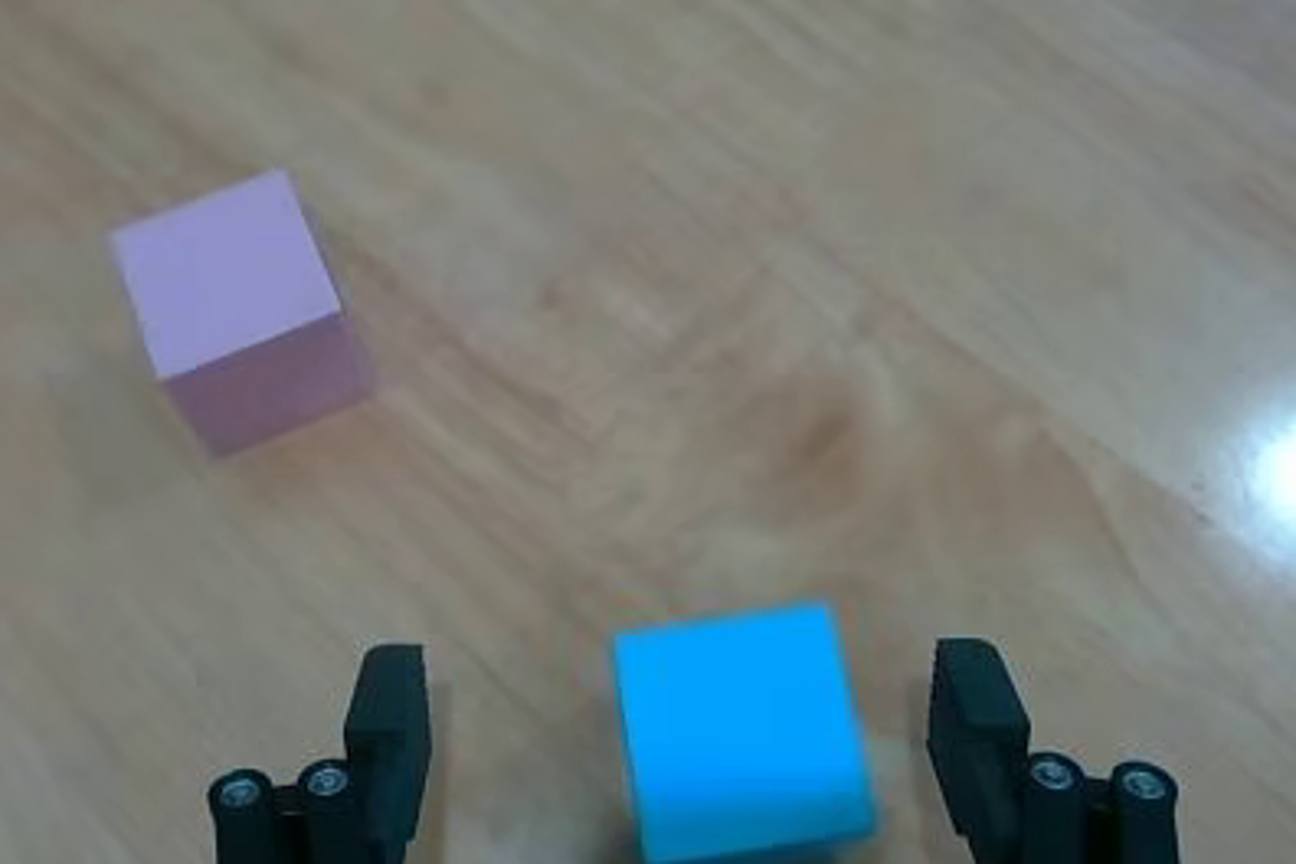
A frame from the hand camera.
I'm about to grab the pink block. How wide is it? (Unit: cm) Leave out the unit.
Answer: 2.9
